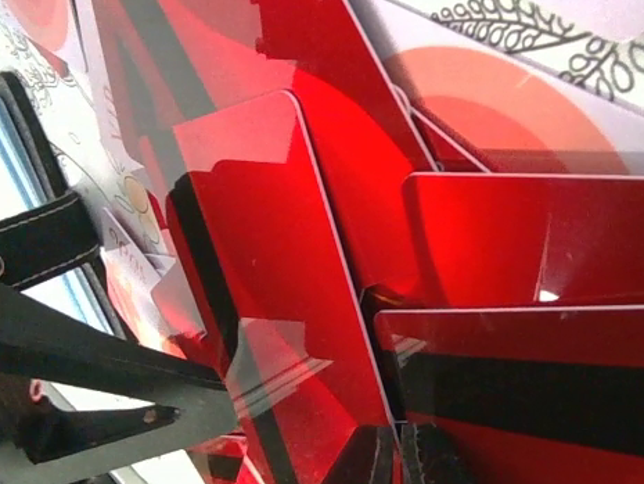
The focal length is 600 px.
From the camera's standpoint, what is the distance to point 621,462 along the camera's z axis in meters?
0.066

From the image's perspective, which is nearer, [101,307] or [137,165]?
[137,165]

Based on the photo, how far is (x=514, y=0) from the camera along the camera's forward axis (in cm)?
5.9

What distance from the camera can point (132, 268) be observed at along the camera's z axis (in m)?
0.191

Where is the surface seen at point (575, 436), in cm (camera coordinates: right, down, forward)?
(3.1, 2.4, 7.0)

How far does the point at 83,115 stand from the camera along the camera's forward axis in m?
0.172

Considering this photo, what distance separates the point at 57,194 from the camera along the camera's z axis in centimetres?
21.3

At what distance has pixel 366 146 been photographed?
8.1 centimetres

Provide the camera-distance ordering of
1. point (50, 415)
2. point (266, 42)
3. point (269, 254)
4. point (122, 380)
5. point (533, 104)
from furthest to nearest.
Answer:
point (50, 415) > point (122, 380) > point (269, 254) > point (266, 42) > point (533, 104)

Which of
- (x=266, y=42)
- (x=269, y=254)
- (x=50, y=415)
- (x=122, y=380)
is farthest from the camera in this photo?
(x=50, y=415)

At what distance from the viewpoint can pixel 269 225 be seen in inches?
4.20

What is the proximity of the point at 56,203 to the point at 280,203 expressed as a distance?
0.126 metres

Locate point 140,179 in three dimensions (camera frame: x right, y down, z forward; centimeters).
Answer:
(-4.6, -1.6, 15.9)

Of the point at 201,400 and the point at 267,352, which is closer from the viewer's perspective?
the point at 267,352

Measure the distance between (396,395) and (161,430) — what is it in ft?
0.277

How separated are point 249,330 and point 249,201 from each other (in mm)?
32

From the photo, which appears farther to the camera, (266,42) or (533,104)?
(266,42)

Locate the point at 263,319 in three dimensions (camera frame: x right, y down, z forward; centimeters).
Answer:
(-1.1, 1.5, 12.1)

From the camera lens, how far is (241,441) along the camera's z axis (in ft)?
0.529

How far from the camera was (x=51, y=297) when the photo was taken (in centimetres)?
26.3

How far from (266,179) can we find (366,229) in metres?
0.023

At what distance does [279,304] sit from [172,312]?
73 millimetres

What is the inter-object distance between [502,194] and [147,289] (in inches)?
5.63
